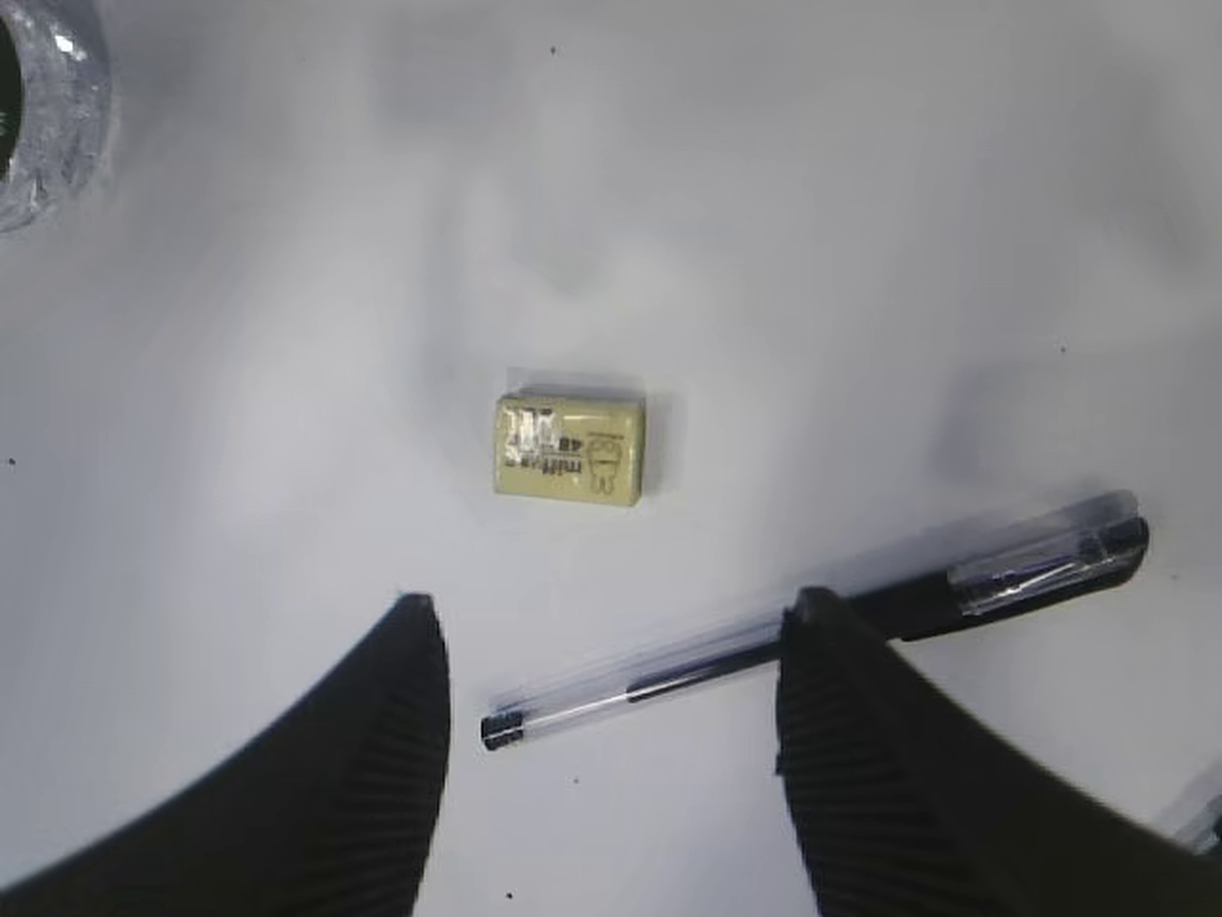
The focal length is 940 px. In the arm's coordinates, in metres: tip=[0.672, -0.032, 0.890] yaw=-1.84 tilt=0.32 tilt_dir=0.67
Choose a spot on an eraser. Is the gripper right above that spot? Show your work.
Eraser: pixel (573, 444)
Spot straight below the gripper: (709, 435)
Offset right in the picture: about -0.028 m
Offset up in the picture: about 0.000 m
Picture right, in the arm's axes = (cos(yaw), sin(yaw)) = (cos(-1.84), sin(-1.84)) = (-0.266, -0.964)
Picture up, in the arm's axes = (-sin(yaw), cos(yaw)) = (0.964, -0.266)
Move = offset right * picture right + offset up * picture up = -0.028 * (-0.266, -0.964) + 0.000 * (0.964, -0.266) = (0.007, 0.027) m
Goal = tip + move = (0.672, -0.032) + (0.007, 0.027) = (0.679, -0.005) m
Distance to move = sqrt(0.007^2 + 0.027^2) = 0.028 m
Lined up (within 0.02 m)? 0.028 >= 0.02, so no
